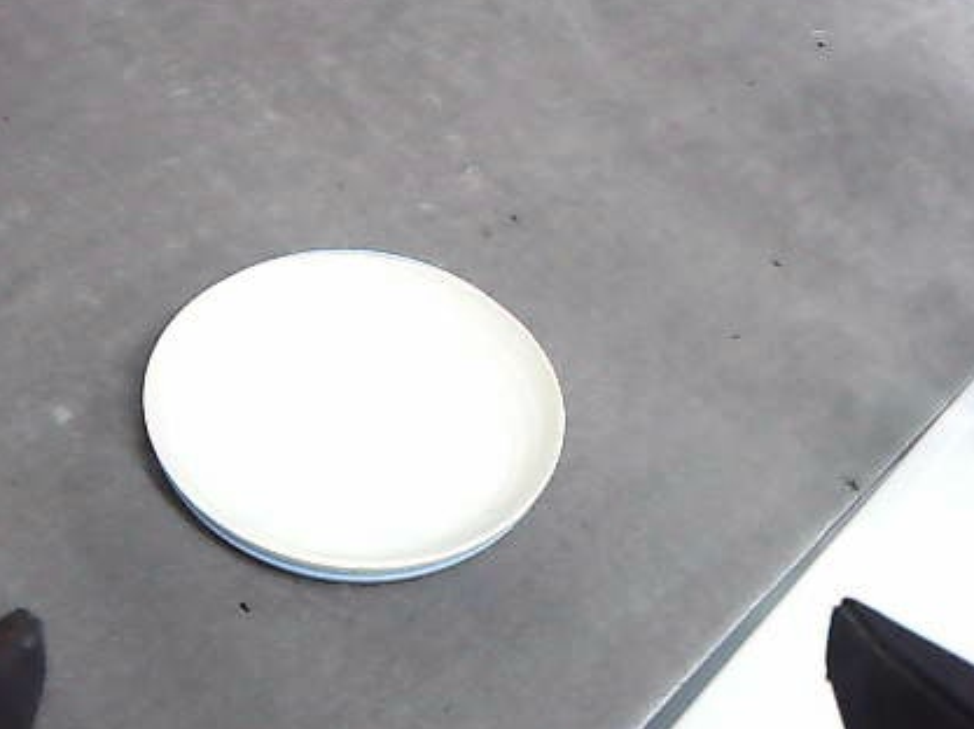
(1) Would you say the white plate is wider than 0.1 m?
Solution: yes
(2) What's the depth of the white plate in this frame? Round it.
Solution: About 0.53 m from the camera.
